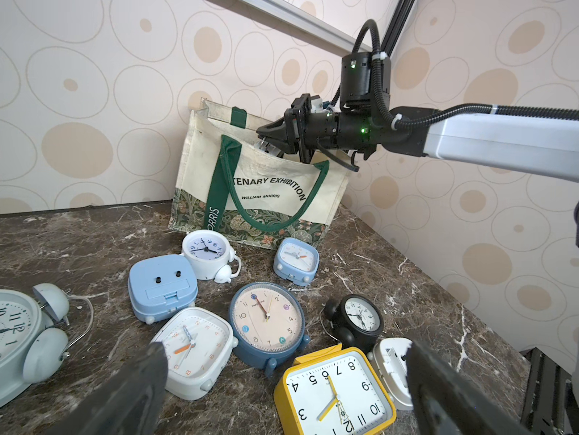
**which way should the gripper go, right or left, to line up with the white round twin-bell alarm clock @ (x=208, y=252)?**
Left

**Which vertical direction in the image is the white round twin-bell alarm clock @ (x=208, y=252) from the yellow alarm clock @ (x=329, y=394)? Answer up or down.**
Up

**I need the yellow alarm clock @ (x=329, y=394) at the white round twin-bell alarm clock @ (x=208, y=252). Do I move it left or right in the picture?**
Left

